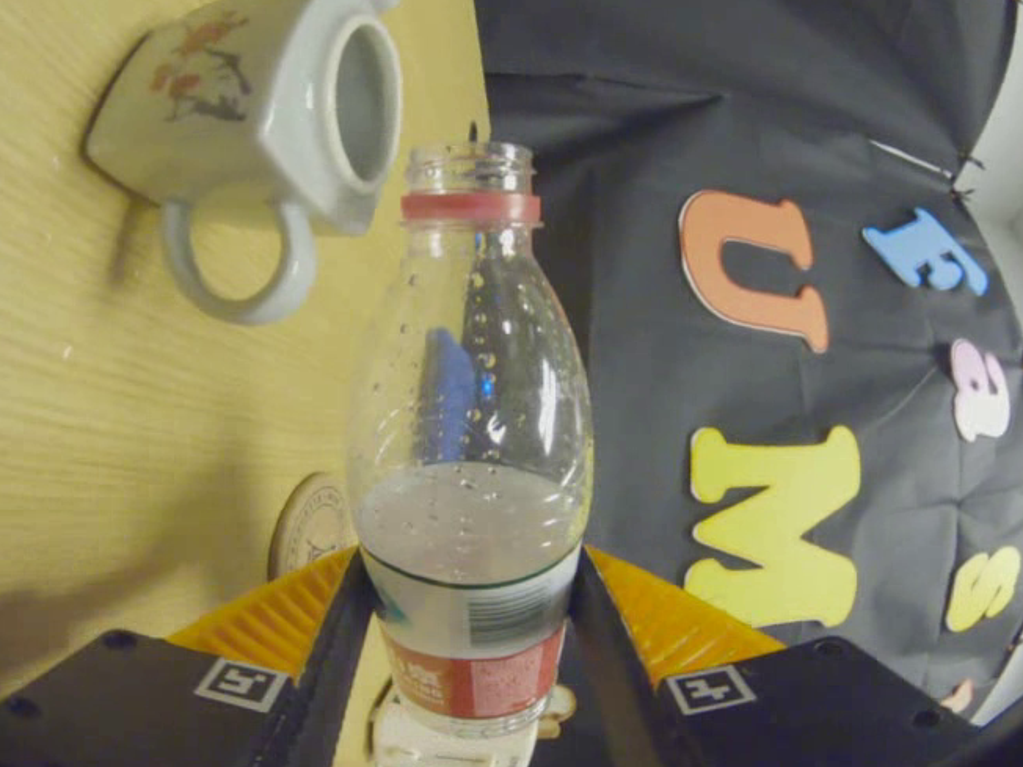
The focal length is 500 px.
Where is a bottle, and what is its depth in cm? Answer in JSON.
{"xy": [471, 425], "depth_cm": 9.8}
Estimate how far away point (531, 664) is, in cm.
11.3
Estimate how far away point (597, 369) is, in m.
0.701
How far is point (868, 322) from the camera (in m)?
0.761
